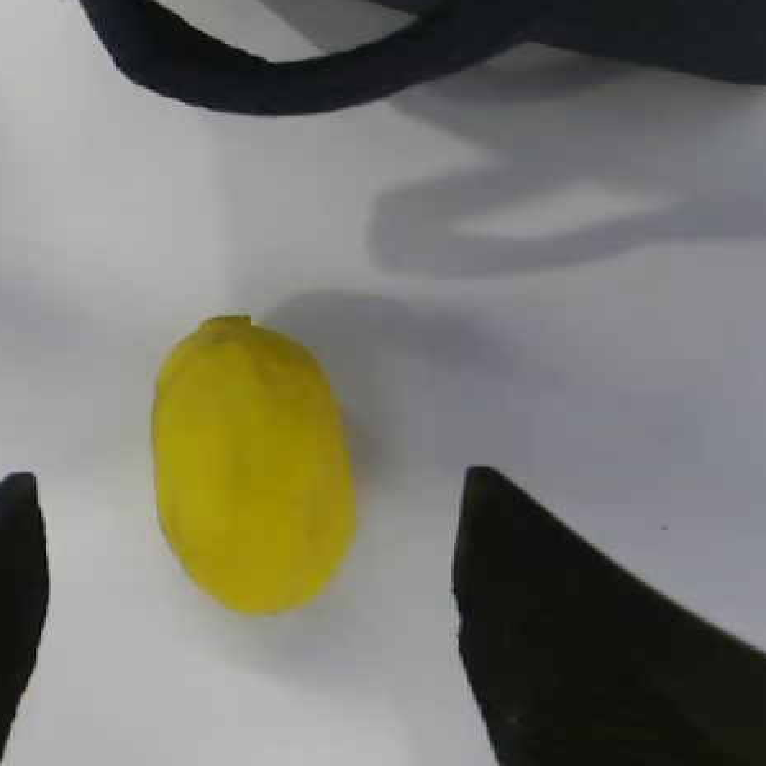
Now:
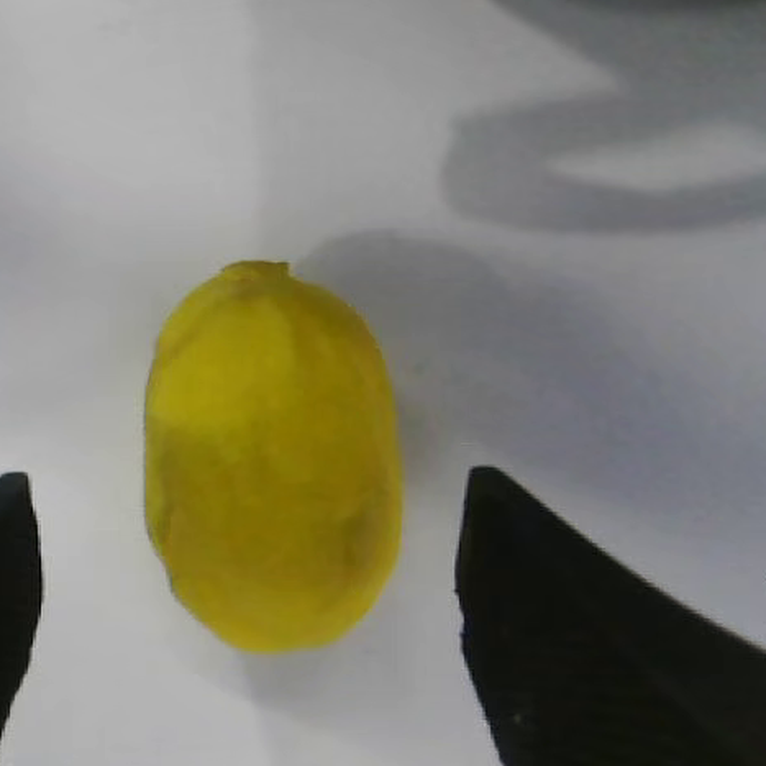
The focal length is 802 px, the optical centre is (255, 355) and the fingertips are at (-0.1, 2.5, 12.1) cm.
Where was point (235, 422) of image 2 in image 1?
[219, 435]
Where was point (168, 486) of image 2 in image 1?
[173, 489]
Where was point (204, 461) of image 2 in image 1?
[198, 467]
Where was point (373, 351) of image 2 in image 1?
[318, 375]
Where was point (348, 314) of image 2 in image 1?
[298, 349]
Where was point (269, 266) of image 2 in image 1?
[236, 319]
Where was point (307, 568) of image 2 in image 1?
[281, 541]
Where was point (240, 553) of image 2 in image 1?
[230, 533]
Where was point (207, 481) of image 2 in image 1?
[202, 481]
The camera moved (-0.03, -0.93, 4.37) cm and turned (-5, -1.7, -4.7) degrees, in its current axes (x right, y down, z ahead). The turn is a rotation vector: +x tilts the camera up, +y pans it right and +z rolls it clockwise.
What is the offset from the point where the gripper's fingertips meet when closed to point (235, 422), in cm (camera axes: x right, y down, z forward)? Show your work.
Match in image 1: (219, 435)
Lens distortion: small
Corrected for the turn = (219, 435) rotated by (5, 1.7, 4.7) degrees = (239, 363)
Parallax in y = 363 − 422 = -59 px
Pixels from centre = 363 − 355 = 8 px
Depth = (focal length × move down − pixels from centre × move ahead) ÷ parallax = (802 × (-0.93) − 8 × 4.37) ÷ (-59) = (-745.86 − 34.96) ÷ (-59) = -780.82 ÷ (-59) = 13.2 cm
Right of the camera = (x − centre x) × depth ÷ focal length = (235 − 255) × 13.2 ÷ 802 = -0.3 cm
Down from the camera = (y − centre y) × depth ÷ focal length = (422 − 355) × 13.2 ÷ 802 = 1.1 cm
Offset = (right, down, depth) − fingertips = (-0.3, 1.1, 13.2) − (-0.1, 2.5, 12.1) = (-0.2, -1.4, 1.1) cm
Would the fingertips close on that exact spot? no
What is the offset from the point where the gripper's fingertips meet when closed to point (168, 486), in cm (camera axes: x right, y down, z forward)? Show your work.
Match in image 1: (173, 489)
Lens distortion: small
Corrected for the turn = (173, 489) rotated by (5, 1.7, 4.7) degrees = (190, 412)
Parallax in y = 412 − 486 = -74 px
Pixels from centre = 412 − 355 = 57 px
Depth = (focal length × move down − pixels from centre × move ahead) ÷ parallax = (802 × (-0.93) − 57 × 4.37) ÷ (-74) = (-745.86 − 249.09) ÷ (-74) = -994.95 ÷ (-74) = 13.4 cm
Right of the camera = (x − centre x) × depth ÷ focal length = (168 − 255) × 13.4 ÷ 802 = -1.5 cm
Down from the camera = (y − centre y) × depth ÷ focal length = (486 − 355) × 13.4 ÷ 802 = 2.2 cm
Offset = (right, down, depth) − fingertips = (-1.5, 2.2, 13.4) − (-0.1, 2.5, 12.1) = (-1.4, -0.3, 1.3) cm
Would the fingertips close on that exact spot? maybe
